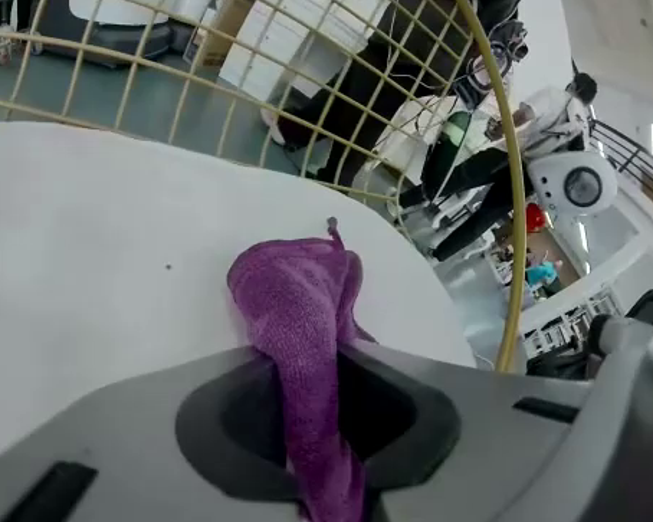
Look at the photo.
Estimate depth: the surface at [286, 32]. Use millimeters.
Roughly 891 millimeters.
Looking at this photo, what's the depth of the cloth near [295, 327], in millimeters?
Roughly 87 millimeters.
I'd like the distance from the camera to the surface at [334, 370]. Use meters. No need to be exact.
Roughly 0.09 meters.
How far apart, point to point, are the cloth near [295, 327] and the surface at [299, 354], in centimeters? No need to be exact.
Roughly 1 centimeter.
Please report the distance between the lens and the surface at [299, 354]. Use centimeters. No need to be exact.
Roughly 8 centimeters.
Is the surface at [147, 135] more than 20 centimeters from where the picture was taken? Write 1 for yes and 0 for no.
1
